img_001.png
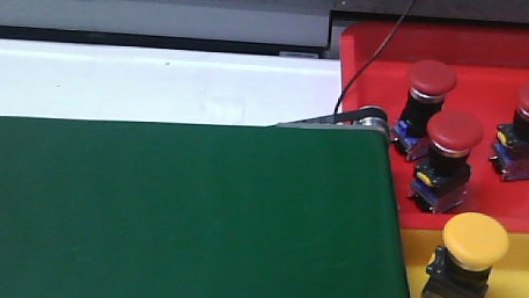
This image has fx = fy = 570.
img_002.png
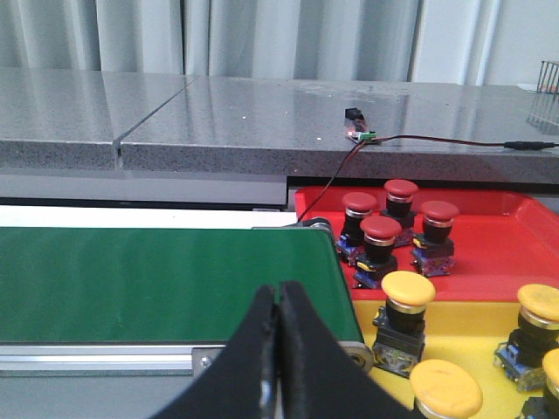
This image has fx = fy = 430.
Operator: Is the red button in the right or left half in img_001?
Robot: Right.
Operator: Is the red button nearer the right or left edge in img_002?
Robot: Right.
